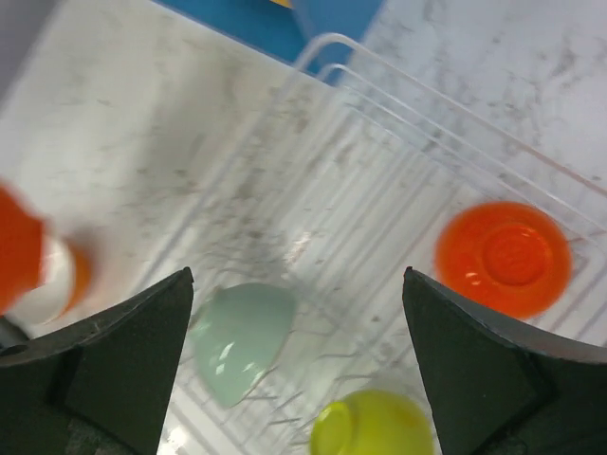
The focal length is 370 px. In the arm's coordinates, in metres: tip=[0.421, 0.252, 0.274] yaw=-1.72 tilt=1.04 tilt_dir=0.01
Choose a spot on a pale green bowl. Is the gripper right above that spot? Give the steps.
Pale green bowl: pixel (239, 332)
Where the gripper would land: (365, 282)
Error right in the picture ≈ -0.090 m
Error up in the picture ≈ -0.039 m
Picture right, in the arm's axes = (cos(yaw), sin(yaw)) = (cos(-1.72), sin(-1.72)) = (-0.149, -0.989)
Picture up, in the arm's axes = (-sin(yaw), cos(yaw)) = (0.989, -0.149)
Move = error right × picture right + error up × picture up = -0.090 × (-0.149, -0.989) + (-0.039) × (0.989, -0.149) = (-0.025, 0.095) m
Target = tip + move = (0.421, 0.252) + (-0.025, 0.095) = (0.396, 0.347) m
Distance to move = √((-0.025)² + 0.095²) = 0.098 m
Lined up (within 0.02 m)? 0.098 ≥ 0.02, so no
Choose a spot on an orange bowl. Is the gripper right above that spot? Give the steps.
Orange bowl: pixel (503, 255)
Where the gripper would land: (365, 282)
Error right in the picture ≈ 0.115 m
Error up in the picture ≈ 0.019 m
Picture right, in the arm's axes = (cos(yaw), sin(yaw)) = (cos(-1.72), sin(-1.72)) = (-0.149, -0.989)
Picture up, in the arm's axes = (-sin(yaw), cos(yaw)) = (0.989, -0.149)
Move = error right × picture right + error up × picture up = 0.115 × (-0.149, -0.989) + 0.019 × (0.989, -0.149) = (0.002, -0.117) m
Target = tip + move = (0.421, 0.252) + (0.002, -0.117) = (0.423, 0.135) m
Distance to move = √(0.002² + (-0.117)²) = 0.117 m
Lined up (within 0.02 m)? 0.117 ≥ 0.02, so no
